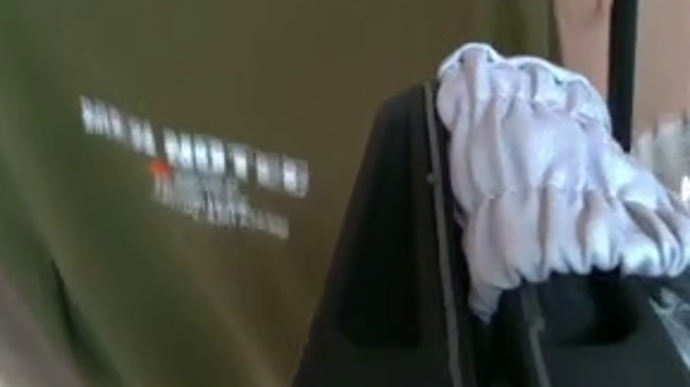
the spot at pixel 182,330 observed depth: 586mm
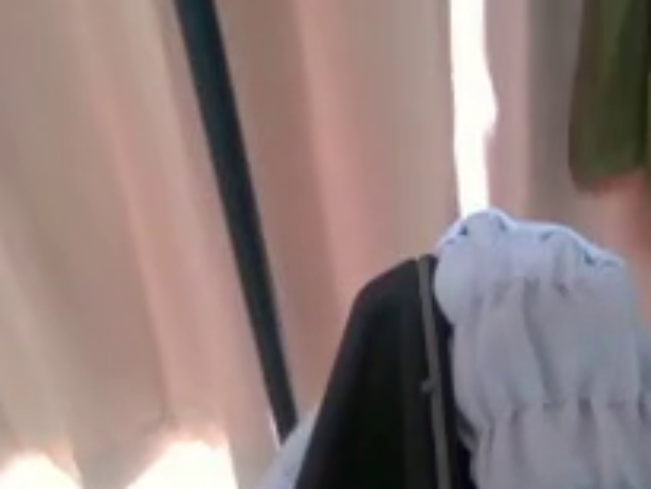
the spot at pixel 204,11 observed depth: 565mm
